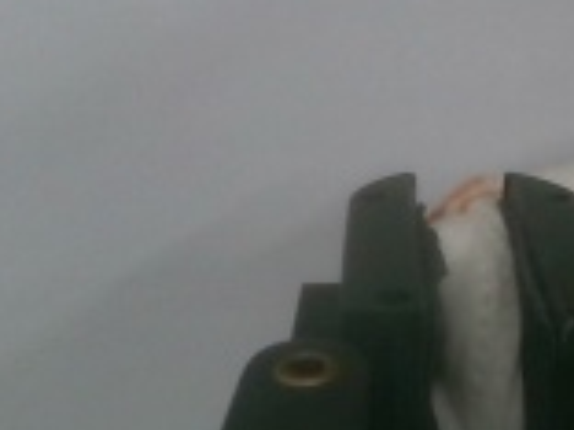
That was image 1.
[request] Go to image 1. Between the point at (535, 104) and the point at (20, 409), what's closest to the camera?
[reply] point at (20, 409)
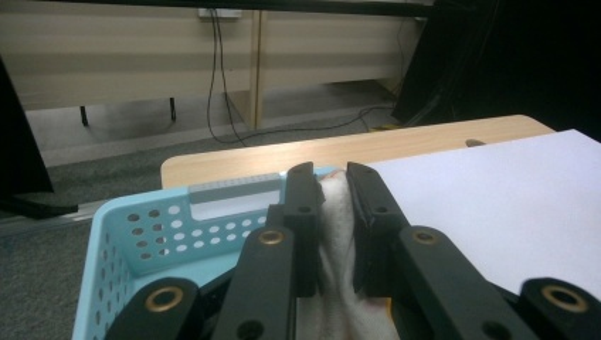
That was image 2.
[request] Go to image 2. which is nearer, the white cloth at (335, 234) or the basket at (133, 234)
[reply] white cloth
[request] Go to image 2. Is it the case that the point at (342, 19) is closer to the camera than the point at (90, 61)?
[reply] No
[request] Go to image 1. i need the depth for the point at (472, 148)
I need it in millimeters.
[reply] 153
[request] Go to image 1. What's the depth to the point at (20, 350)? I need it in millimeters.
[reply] 127
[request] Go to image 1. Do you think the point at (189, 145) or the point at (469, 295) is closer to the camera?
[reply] point at (469, 295)
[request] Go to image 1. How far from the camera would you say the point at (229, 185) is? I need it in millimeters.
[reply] 145
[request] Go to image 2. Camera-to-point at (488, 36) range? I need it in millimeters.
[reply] 1322
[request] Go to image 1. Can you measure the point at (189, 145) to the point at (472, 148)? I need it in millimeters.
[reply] 54
